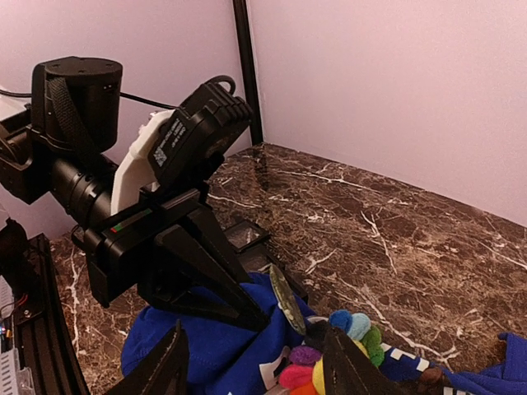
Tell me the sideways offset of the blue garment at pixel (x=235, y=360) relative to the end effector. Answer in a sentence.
The side-to-side move that centers the gripper on the blue garment at pixel (x=235, y=360) is 0.5 inches left.
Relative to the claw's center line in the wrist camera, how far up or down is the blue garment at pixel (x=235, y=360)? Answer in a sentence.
In the wrist camera image, the vertical offset of the blue garment at pixel (x=235, y=360) from the gripper's pointing line is 2.8 inches down.
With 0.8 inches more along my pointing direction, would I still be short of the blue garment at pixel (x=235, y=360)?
yes
